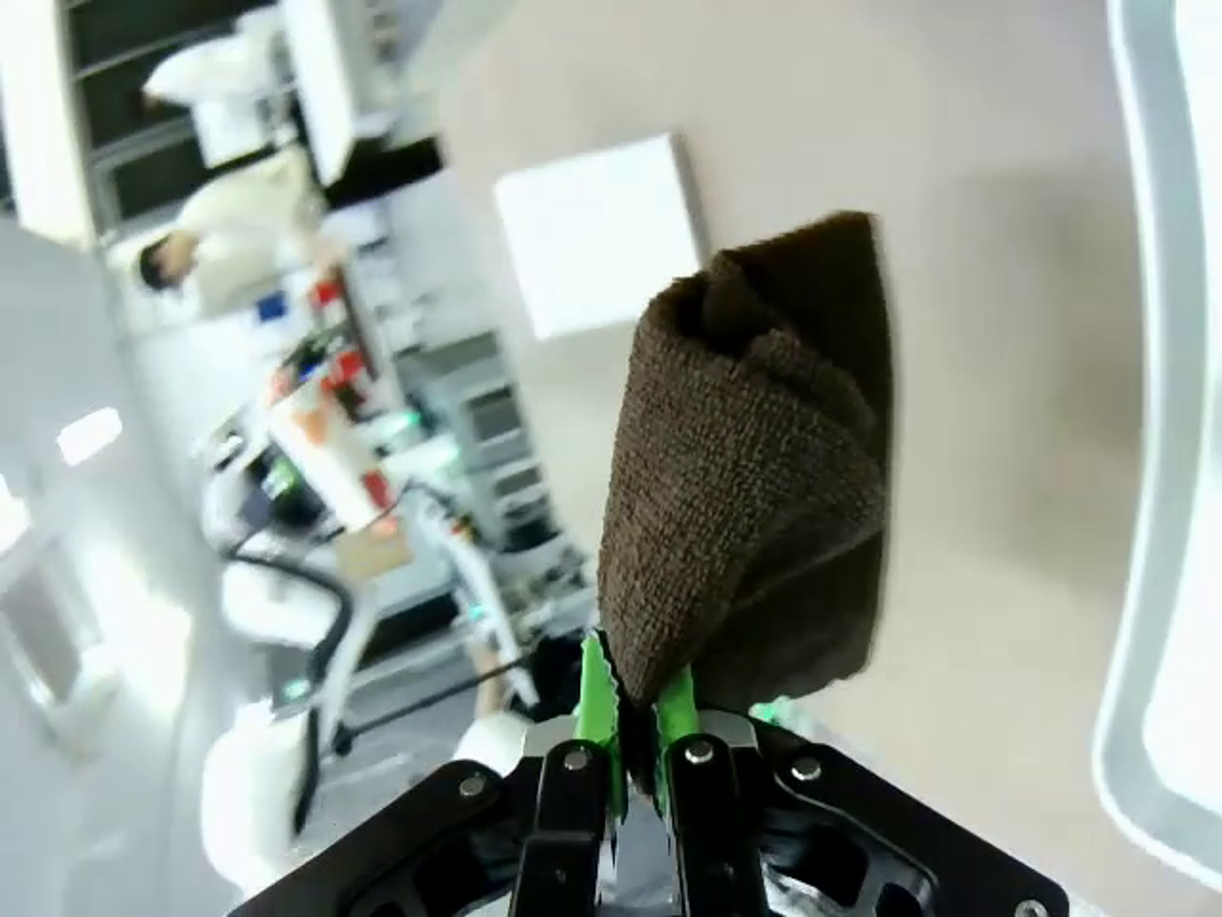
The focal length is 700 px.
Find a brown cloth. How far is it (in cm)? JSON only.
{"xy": [739, 558], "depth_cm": 12.1}
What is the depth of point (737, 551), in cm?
12.0
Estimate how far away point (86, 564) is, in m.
2.79
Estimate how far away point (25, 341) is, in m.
2.76
